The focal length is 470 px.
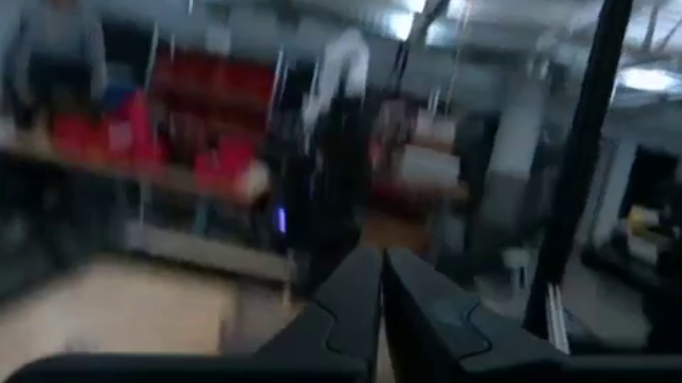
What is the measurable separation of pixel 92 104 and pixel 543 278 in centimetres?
258.2

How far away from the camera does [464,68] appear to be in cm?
428.0

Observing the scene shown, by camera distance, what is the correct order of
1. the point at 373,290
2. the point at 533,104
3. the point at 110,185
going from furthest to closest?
1. the point at 533,104
2. the point at 110,185
3. the point at 373,290

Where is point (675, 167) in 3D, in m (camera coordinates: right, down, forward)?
(3.236, -0.230, 4.433)

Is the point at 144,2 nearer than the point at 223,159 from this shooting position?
No

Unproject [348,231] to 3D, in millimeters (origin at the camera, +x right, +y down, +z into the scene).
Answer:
(12, 63, 745)

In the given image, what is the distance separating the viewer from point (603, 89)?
28.86 inches

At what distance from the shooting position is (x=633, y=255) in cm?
89.2

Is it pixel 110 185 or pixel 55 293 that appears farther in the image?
pixel 110 185

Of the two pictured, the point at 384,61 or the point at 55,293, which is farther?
the point at 384,61

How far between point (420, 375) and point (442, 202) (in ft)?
8.427

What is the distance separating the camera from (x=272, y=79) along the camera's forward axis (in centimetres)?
439.1

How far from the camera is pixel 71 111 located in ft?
8.518

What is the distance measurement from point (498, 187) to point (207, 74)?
2841mm

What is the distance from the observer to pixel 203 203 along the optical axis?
2743 millimetres

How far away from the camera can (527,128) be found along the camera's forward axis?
4.211 metres

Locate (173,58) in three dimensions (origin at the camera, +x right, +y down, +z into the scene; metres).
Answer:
(-1.552, -1.232, 4.304)

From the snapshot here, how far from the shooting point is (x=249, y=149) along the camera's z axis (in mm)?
2404

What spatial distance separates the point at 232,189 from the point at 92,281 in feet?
5.316

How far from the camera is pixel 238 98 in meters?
4.341

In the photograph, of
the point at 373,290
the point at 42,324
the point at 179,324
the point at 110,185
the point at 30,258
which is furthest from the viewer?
the point at 110,185

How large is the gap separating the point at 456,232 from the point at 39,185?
9.902 feet

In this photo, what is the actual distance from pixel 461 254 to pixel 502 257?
9.70 inches
